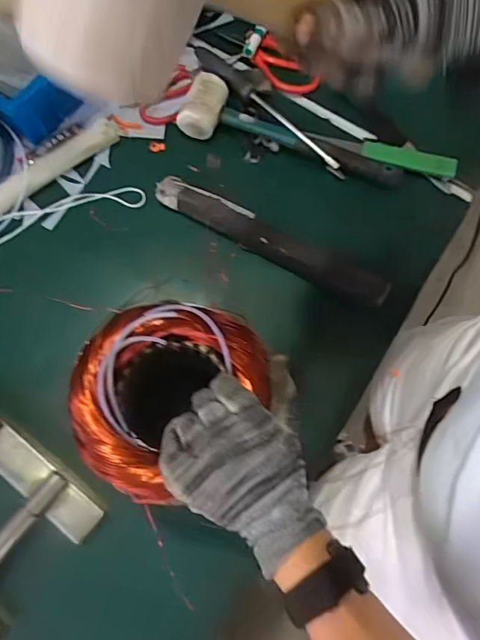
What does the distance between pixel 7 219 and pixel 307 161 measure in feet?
1.229

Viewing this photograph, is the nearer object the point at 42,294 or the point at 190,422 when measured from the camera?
the point at 190,422

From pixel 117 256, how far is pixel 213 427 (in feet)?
1.092

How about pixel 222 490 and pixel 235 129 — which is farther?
pixel 235 129

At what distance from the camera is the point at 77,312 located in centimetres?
58.9

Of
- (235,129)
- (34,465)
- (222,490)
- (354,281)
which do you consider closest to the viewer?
(222,490)

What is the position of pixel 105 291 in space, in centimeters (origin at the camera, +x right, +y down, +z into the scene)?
(-16.7, -3.5, 59.3)

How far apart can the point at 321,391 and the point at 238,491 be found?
286mm

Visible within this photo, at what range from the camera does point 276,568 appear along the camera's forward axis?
32.3 cm

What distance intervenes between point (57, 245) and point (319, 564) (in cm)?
45.5

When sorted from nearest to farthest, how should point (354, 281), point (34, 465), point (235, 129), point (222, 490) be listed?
point (222, 490) → point (34, 465) → point (354, 281) → point (235, 129)

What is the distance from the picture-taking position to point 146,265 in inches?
23.24

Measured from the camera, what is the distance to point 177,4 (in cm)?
14.5

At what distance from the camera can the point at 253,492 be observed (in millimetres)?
320

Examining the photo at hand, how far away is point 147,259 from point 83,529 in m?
0.307

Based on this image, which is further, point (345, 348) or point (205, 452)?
point (345, 348)

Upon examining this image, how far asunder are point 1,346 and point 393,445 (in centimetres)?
44.7

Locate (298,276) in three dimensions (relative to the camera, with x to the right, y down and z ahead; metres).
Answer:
(0.070, -0.052, 0.566)

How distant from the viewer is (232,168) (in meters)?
0.613

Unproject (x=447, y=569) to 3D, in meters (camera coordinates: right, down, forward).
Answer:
(0.148, 0.178, 0.341)

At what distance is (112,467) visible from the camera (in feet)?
1.091

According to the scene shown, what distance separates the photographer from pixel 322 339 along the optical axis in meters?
0.571

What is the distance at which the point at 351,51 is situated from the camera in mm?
223
